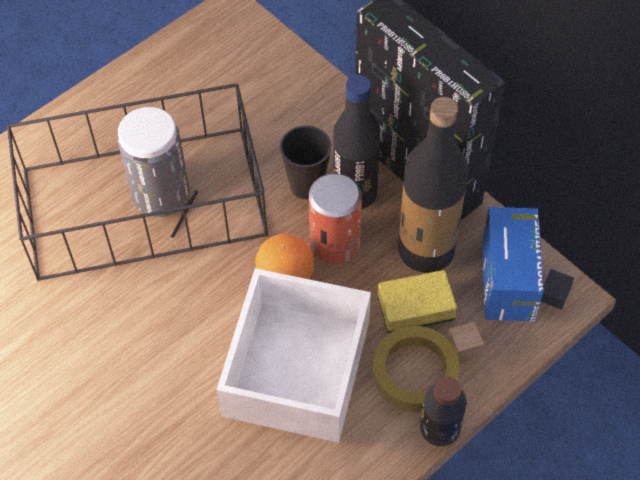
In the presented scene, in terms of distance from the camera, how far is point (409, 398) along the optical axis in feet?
4.772

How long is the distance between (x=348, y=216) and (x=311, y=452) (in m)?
0.293

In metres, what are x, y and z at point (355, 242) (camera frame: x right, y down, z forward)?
(0.046, 0.003, 1.557)

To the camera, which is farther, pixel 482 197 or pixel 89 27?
pixel 89 27

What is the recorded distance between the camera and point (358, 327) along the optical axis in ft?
4.743

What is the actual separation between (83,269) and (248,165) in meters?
0.270

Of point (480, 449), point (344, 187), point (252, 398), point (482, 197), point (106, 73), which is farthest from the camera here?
point (480, 449)

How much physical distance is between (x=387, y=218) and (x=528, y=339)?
0.253 m

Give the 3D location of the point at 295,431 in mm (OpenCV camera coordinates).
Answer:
(-30, 232, 1453)

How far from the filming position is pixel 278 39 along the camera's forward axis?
1.792 meters

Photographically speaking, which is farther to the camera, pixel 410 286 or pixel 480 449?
pixel 480 449

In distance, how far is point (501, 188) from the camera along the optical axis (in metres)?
2.334

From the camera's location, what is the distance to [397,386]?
146.3 cm

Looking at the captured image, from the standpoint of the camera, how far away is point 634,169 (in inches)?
77.46

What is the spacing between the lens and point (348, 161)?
1.536 meters

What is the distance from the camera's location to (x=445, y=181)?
4.623 feet

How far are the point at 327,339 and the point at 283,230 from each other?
17.6 cm
